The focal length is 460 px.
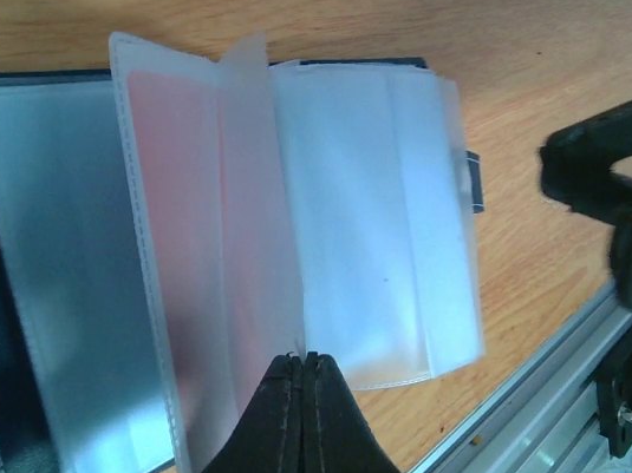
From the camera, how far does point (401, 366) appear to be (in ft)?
0.46

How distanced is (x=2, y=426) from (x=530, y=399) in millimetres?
253

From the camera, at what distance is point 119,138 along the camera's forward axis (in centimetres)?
10.4

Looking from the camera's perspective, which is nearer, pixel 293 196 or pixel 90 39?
pixel 90 39

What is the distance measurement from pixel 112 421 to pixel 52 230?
4.7cm

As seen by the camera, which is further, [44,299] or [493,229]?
[493,229]

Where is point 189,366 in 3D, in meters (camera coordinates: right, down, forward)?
(-0.030, 0.031, 0.110)

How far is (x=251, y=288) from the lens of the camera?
0.12 metres

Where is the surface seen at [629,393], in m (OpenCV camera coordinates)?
(0.204, 0.102, 0.311)

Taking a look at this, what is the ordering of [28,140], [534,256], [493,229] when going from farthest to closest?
[534,256]
[493,229]
[28,140]

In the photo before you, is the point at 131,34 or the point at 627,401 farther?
the point at 627,401

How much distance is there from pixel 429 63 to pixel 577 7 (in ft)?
0.42

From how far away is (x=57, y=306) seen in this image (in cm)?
9.8

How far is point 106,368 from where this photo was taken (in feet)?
0.35

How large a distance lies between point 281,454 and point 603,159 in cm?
9.0

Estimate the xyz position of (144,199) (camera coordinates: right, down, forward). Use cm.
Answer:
(-3.8, -0.8, 10.1)

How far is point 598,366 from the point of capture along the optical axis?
0.30 m

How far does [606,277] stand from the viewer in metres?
0.31

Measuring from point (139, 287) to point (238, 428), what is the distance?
0.06 metres

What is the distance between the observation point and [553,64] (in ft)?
0.77

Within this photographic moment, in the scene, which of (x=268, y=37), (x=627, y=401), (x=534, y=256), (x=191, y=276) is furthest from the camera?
(x=627, y=401)

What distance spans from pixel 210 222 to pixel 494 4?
6.48 inches

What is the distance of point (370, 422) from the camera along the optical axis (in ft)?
0.59
